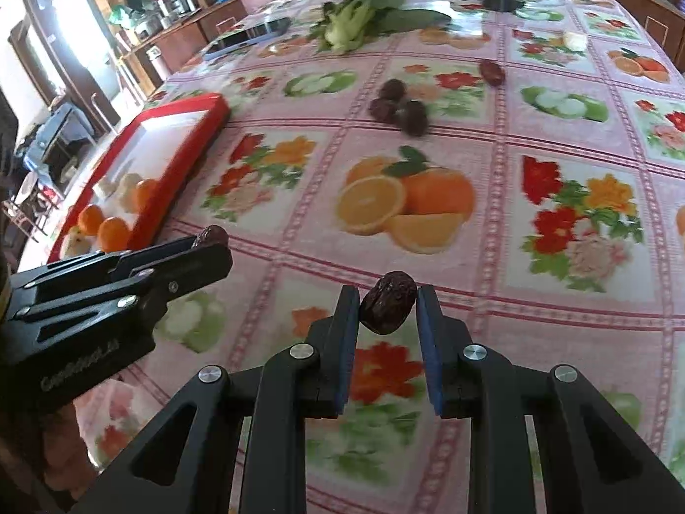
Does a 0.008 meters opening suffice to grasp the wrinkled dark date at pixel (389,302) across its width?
nope
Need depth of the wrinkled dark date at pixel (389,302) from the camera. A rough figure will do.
11 centimeters
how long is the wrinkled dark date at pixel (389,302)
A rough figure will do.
3 centimeters
